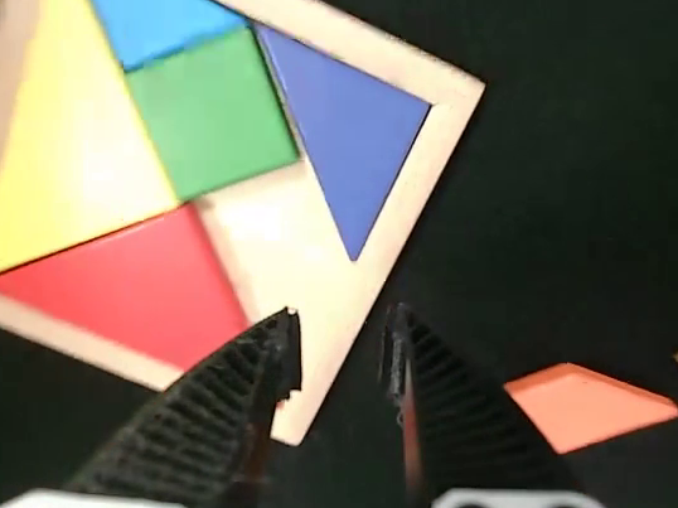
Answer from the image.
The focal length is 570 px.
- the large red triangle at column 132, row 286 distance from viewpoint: 17.2 centimetres.
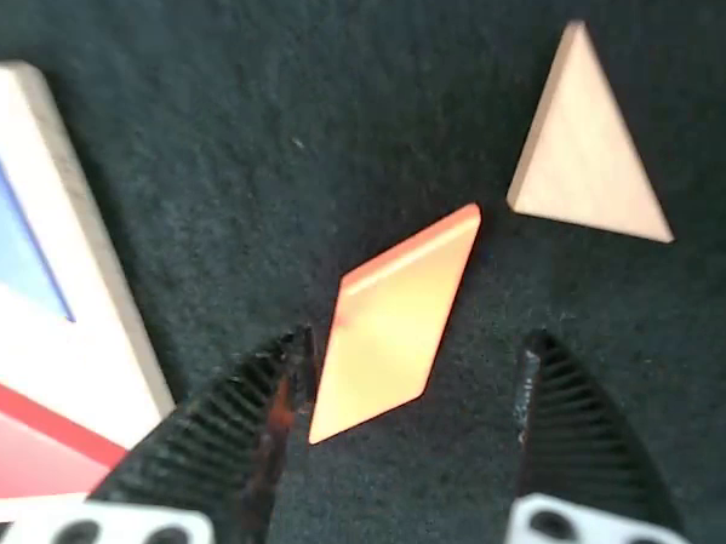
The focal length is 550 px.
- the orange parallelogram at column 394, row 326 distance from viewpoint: 12.8 centimetres.
